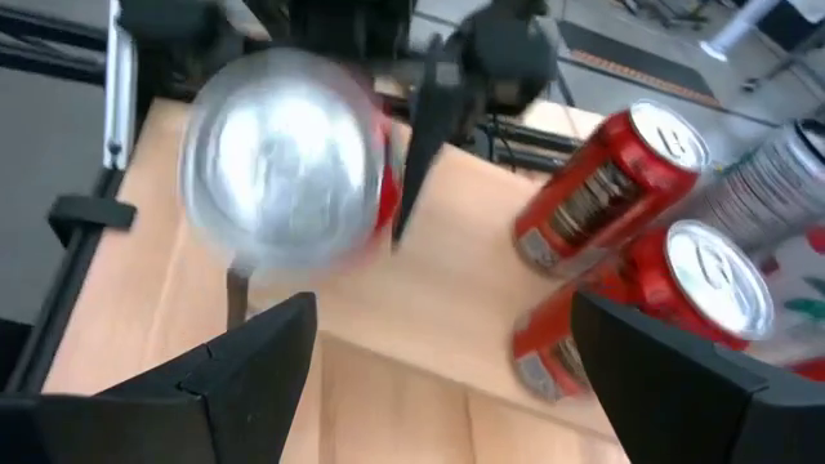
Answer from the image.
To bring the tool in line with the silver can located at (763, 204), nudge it right.
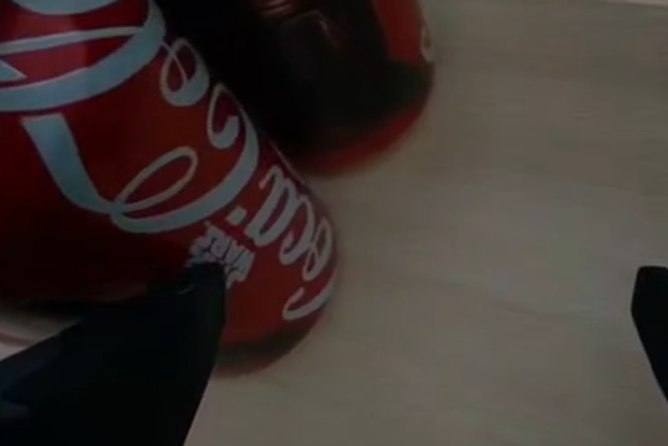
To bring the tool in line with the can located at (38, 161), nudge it left.
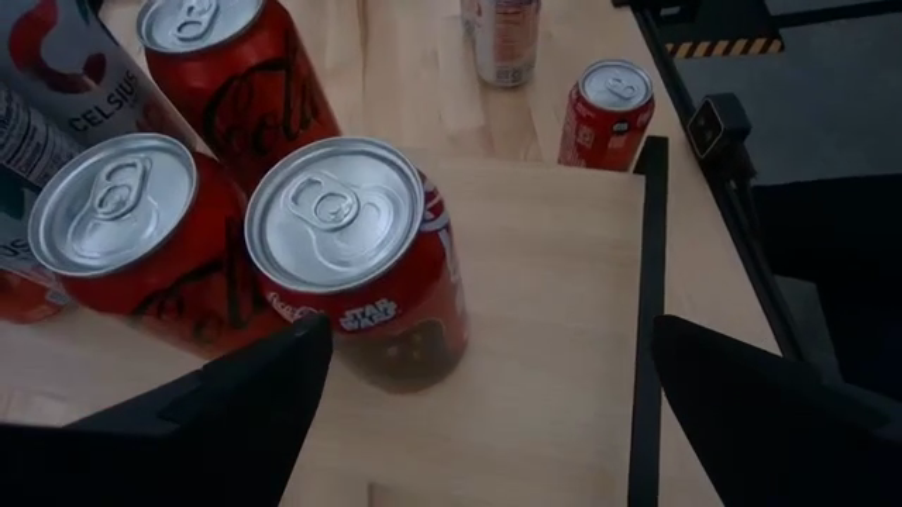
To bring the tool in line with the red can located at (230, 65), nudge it left.
